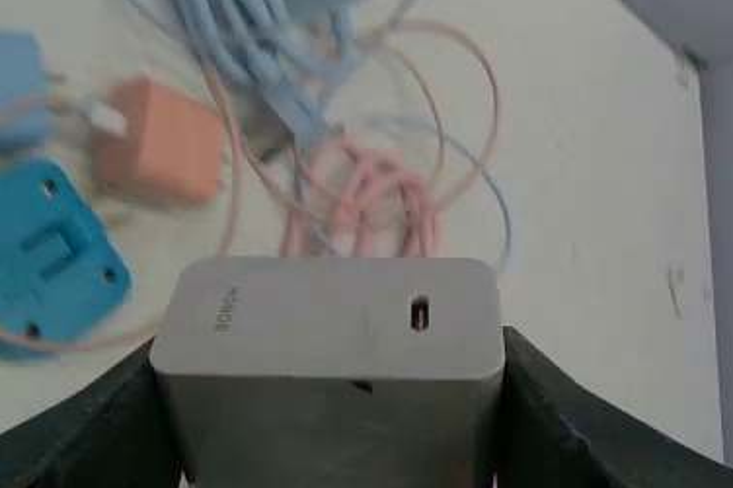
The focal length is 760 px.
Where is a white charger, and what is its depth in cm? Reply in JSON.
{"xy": [330, 385], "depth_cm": 11.6}
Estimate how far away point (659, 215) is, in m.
0.69
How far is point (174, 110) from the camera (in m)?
0.30
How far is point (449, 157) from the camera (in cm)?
48.1
